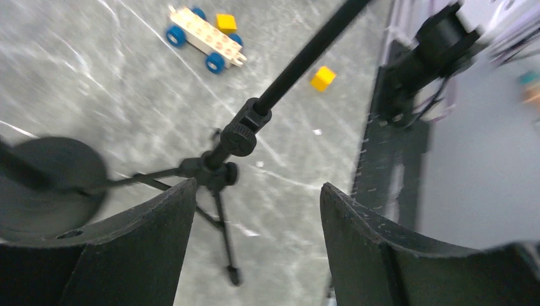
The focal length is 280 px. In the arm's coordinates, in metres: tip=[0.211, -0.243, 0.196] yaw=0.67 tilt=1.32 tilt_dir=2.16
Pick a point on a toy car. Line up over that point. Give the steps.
Toy car: pixel (190, 30)
Where the gripper would land: (213, 233)
Gap right in the picture ≈ -0.060 m
Gap up in the picture ≈ 0.256 m
Picture right, in the arm's axes = (cos(yaw), sin(yaw)) = (cos(0.67), sin(0.67)) = (0.784, 0.621)
Picture up, in the arm's axes = (-sin(yaw), cos(yaw)) = (-0.621, 0.784)
Move = gap right * picture right + gap up * picture up = -0.060 * (0.784, 0.621) + 0.256 * (-0.621, 0.784) = (-0.206, 0.163) m
Target = tip + move = (0.211, -0.243) + (-0.206, 0.163) = (0.005, -0.080) m
Length of the move = sqrt((-0.206)^2 + 0.163^2) = 0.263 m
Lined up already (within 0.02 m)? 0.263 >= 0.02, so no
